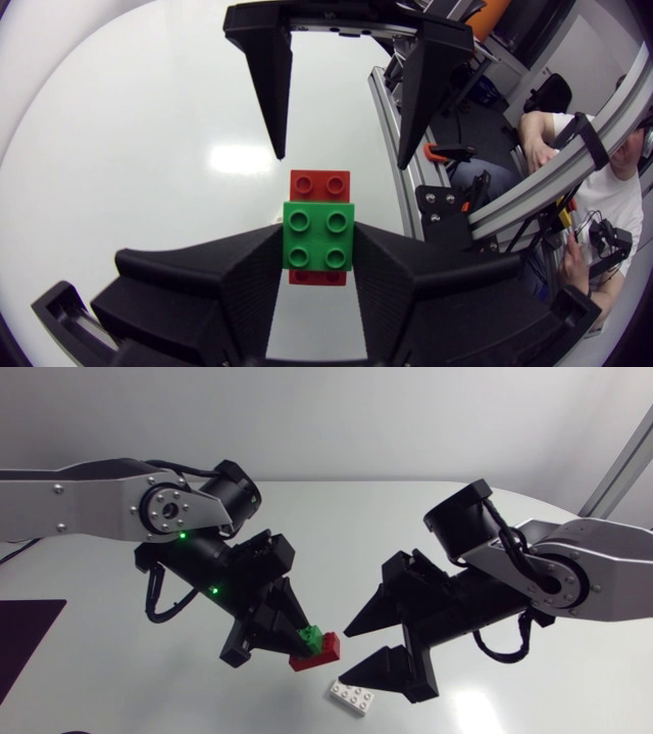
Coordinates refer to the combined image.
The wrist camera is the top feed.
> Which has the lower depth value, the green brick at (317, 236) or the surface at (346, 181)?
The green brick at (317, 236) is in front.
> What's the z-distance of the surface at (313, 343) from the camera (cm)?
The camera is 19.5 cm from the surface at (313, 343).
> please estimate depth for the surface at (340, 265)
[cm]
Close to 9.7 cm.
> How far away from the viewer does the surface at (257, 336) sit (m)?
It's roughly 0.058 m from the lens.
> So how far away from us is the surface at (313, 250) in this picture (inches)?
Maybe 4.0 in.
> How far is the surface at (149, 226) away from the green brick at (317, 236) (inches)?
Estimated: 8.9 in.
